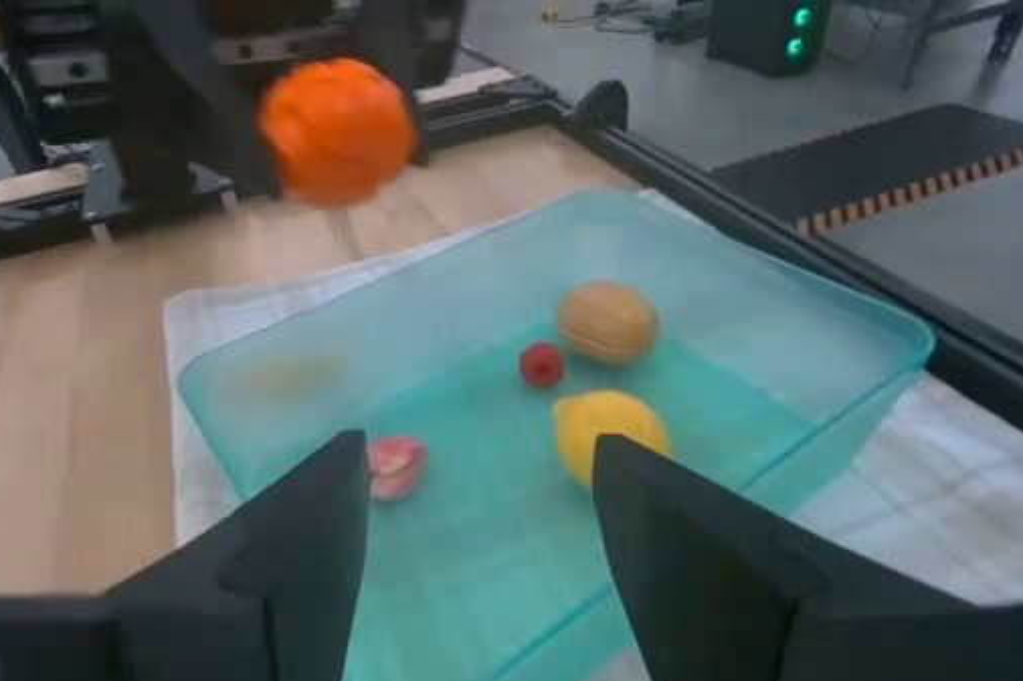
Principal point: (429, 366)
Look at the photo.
Operator: Tell me the coordinates of the small red berry in the camera's frame of reference, where the axes are x right, y down, z forward, in inches.
Robot: (2.3, 0.2, 13.3)
Operator: Where in 3D space is the tan potato, relative to the camera? Use the camera axes x right, y down, z forward and give the answer in inches.
Robot: (3.6, -0.7, 13.0)
